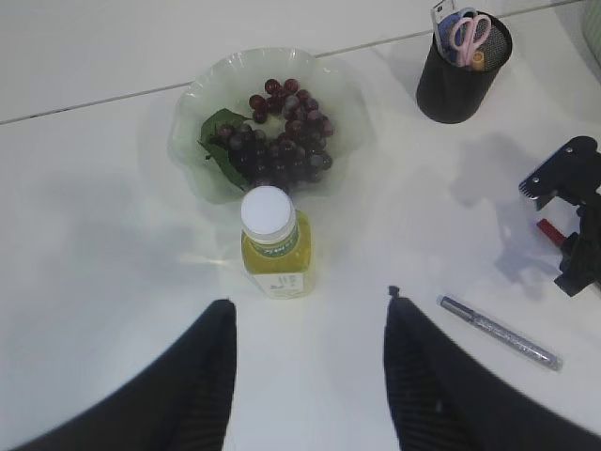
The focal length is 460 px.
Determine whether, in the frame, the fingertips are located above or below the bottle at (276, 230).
Below
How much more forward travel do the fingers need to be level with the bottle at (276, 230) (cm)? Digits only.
20.0
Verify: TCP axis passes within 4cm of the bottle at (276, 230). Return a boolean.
False
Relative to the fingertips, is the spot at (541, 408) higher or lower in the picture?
Lower
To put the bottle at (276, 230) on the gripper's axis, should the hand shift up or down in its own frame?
down
